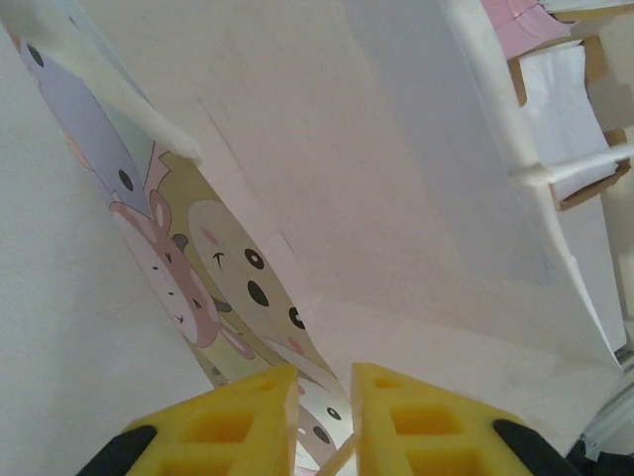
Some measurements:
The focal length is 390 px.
Compute the depth of the spot at pixel x=144, y=422 in camera coordinates. (in cm) Digits only.
6.5
Compute the depth of the spot at pixel x=609, y=61 in camera coordinates. (in cm) Digits only.
63.2
Compute the depth of the spot at pixel x=166, y=424 in camera coordinates. (in cm) Digits only.
6.4
Compute the depth of the spot at pixel x=373, y=391 in camera coordinates. (in cm) Digits only.
7.5
Compute the depth of the spot at pixel x=89, y=269 in camera coordinates. (in cm) Digits only.
29.4
Compute the depth of the spot at pixel x=94, y=267 in camera coordinates. (in cm) Digits only.
29.5
